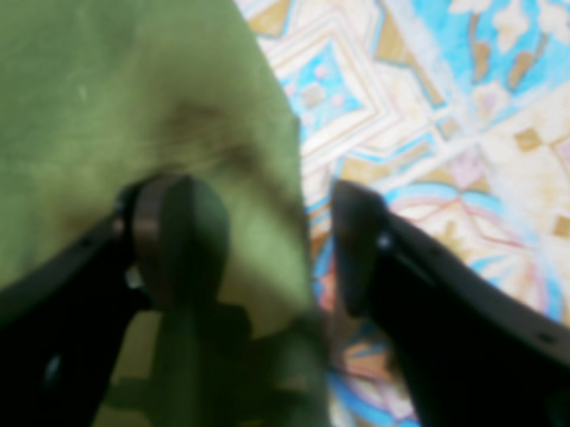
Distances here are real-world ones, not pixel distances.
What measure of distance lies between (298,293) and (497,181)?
8.0 centimetres

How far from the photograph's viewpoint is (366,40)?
11.9cm

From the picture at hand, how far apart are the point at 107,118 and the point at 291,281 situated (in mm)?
82

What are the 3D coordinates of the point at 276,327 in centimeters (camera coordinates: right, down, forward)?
(-0.3, 3.6, 10.3)

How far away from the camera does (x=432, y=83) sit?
0.12m

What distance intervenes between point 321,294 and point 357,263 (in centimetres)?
2.6

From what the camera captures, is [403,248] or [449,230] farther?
[449,230]

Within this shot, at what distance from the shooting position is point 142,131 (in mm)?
106

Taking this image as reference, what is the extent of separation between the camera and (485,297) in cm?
6.5

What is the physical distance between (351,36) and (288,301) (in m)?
0.10

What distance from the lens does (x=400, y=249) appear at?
7.9cm

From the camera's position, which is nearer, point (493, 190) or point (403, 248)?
point (403, 248)

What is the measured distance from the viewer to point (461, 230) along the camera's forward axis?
4.69 inches

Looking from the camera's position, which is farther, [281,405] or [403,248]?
[281,405]

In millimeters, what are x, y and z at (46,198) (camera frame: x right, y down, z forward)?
(-82, -5, 104)

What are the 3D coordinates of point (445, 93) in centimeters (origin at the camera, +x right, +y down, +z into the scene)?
(5.6, -4.2, 12.0)

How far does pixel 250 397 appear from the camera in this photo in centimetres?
10.4

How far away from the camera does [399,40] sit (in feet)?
0.39

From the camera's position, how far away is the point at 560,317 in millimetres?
119

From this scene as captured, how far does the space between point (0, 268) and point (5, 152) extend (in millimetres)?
40

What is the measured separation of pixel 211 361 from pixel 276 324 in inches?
0.97
